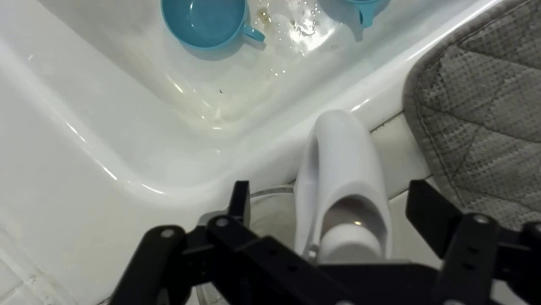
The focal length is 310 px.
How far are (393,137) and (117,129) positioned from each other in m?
0.239

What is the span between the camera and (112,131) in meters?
0.277

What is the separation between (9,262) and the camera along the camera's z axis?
10.80 inches

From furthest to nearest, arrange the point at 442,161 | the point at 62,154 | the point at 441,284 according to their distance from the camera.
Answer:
the point at 62,154, the point at 442,161, the point at 441,284

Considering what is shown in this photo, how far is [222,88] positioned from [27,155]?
229mm

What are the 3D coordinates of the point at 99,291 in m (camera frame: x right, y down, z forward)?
(-0.156, 0.123, 0.280)

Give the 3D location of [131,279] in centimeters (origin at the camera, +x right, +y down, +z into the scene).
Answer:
(-4.0, 3.5, 8.7)

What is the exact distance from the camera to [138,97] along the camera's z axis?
36.1 cm

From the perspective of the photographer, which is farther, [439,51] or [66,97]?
[66,97]

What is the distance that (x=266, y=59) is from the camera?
40.5 cm

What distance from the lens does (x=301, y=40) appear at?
1.301 ft

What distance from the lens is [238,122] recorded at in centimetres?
42.3

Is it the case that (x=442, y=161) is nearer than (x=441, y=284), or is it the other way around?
(x=441, y=284)

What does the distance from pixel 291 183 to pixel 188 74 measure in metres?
0.247

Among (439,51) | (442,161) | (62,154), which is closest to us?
(439,51)

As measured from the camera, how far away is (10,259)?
27.5 cm

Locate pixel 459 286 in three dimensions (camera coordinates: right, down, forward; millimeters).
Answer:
(45, 32, 75)

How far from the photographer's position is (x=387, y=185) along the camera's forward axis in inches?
9.66

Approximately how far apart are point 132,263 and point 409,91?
203 millimetres

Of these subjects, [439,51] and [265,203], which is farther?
[265,203]

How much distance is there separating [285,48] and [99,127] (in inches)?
9.49

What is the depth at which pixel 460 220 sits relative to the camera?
4.67 inches

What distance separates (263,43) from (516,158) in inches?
11.67
